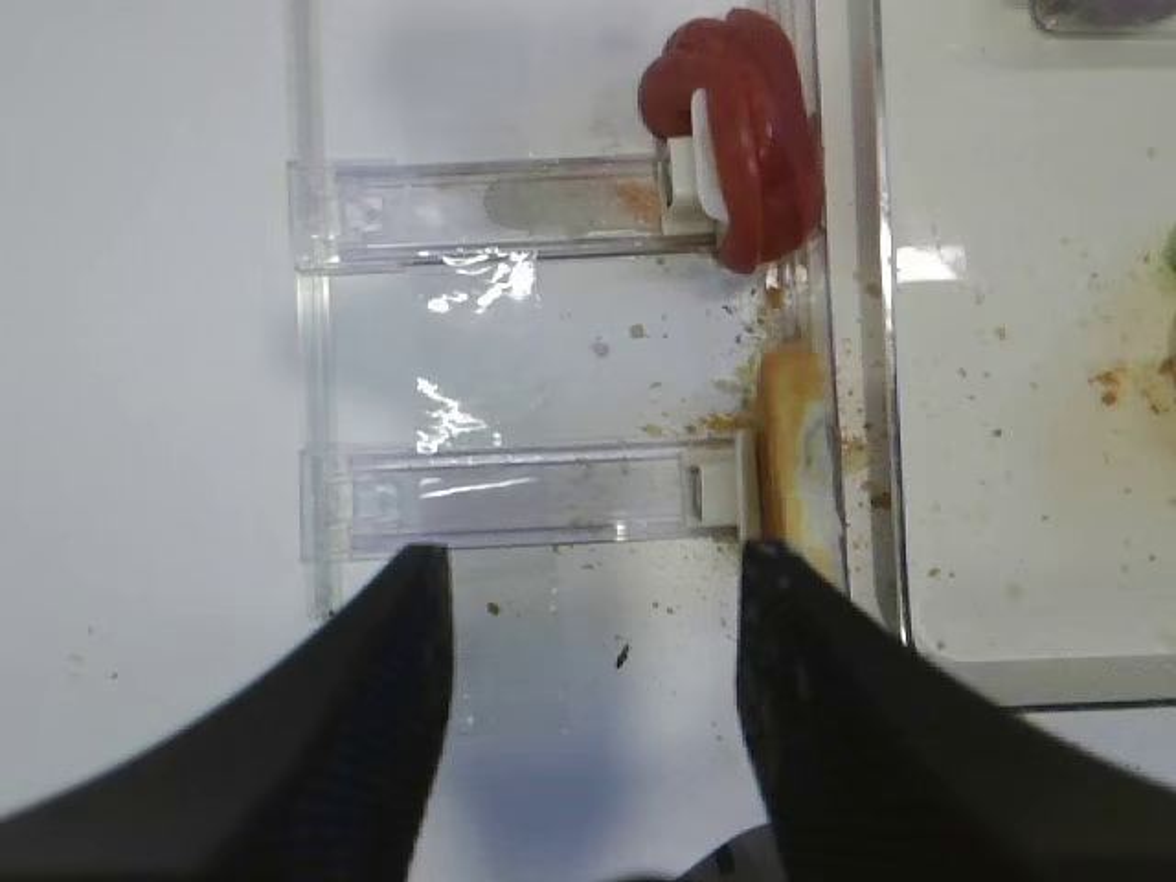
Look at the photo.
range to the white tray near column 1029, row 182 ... 32 centimeters
